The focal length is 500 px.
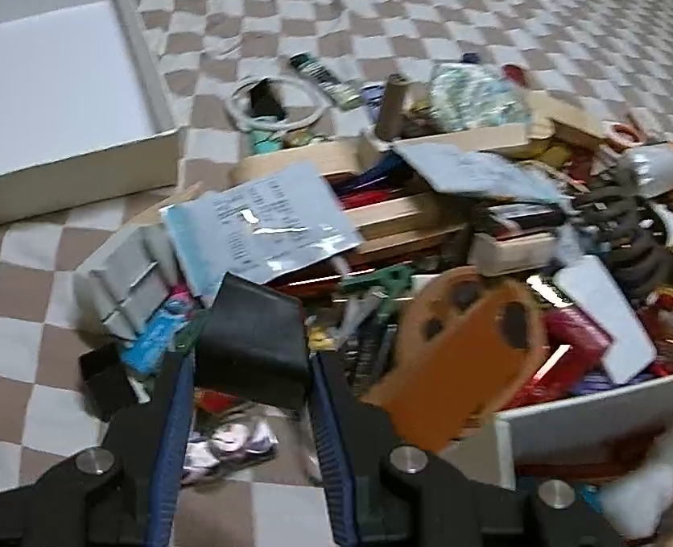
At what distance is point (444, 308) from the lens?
0.894ft

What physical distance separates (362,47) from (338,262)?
11.21 inches

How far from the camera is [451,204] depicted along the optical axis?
29.5 centimetres

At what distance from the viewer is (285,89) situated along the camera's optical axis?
16.27 inches

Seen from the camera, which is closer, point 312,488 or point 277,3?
point 312,488

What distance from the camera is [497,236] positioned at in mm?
269

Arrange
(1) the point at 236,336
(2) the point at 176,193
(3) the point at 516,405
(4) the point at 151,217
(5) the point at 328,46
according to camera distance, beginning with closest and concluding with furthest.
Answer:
(1) the point at 236,336, (3) the point at 516,405, (4) the point at 151,217, (2) the point at 176,193, (5) the point at 328,46

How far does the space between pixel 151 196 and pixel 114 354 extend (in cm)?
13.0

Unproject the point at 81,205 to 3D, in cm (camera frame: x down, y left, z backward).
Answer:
(-4.5, 17.2, -30.3)

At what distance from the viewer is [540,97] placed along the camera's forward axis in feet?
1.35

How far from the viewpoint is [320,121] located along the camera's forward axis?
397 millimetres

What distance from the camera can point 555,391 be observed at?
263 mm

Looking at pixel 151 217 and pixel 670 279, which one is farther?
pixel 670 279

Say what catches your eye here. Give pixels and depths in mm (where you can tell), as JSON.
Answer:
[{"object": "clear printed pouch", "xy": [260, 225]}, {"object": "small black box", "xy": [252, 346], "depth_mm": 118}, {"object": "orange paw-print case", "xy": [469, 350], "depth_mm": 254}, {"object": "grey ribbed block", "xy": [127, 278], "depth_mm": 250}]

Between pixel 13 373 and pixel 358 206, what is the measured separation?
22.7 cm

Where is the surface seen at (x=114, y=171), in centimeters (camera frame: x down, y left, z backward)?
(-6.6, 14.2, -29.2)

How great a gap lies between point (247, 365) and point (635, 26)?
0.82m

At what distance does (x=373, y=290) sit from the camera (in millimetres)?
270
